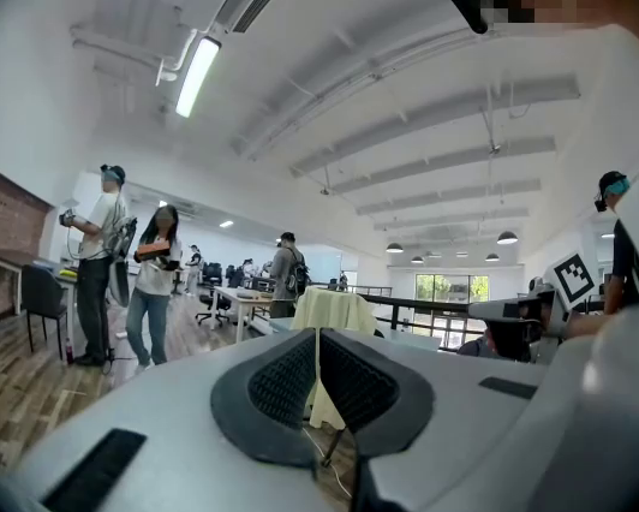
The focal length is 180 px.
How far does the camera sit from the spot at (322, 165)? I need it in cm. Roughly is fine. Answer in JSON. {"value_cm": 363}
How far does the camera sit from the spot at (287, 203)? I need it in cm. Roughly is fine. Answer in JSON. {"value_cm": 424}
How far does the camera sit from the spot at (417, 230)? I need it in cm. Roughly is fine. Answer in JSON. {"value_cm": 652}
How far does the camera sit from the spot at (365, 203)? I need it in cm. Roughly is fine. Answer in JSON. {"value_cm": 594}
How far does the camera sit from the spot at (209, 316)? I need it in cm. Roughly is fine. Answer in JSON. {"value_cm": 312}
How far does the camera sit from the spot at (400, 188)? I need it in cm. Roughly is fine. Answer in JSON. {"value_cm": 463}
